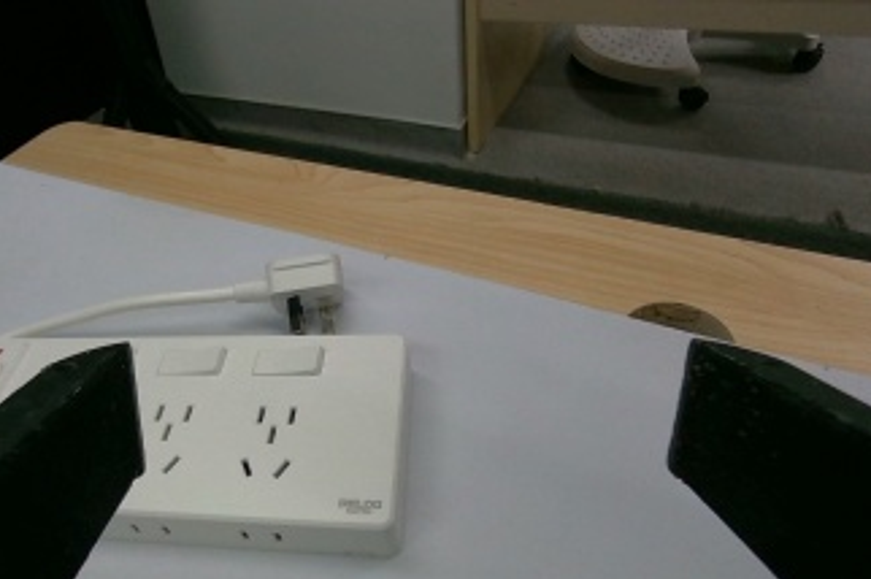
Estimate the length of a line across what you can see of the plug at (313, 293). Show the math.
Physical size ≈ 3.3 cm
Edges: (271, 293), (342, 293)
Size in pixels = 342 - 271 = 71 px
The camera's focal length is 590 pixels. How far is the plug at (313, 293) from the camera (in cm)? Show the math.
Distance = focal length * physical size / size in pixels = 590 * 3.3 / 71 = 27.4 cm
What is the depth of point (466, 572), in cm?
20.4
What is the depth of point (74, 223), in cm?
39.7
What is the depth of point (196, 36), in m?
1.63
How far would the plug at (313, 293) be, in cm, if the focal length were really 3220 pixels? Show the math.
Distance = focal length * physical size / size in pixels = 3220 * 3.3 / 71 = 149.7 cm
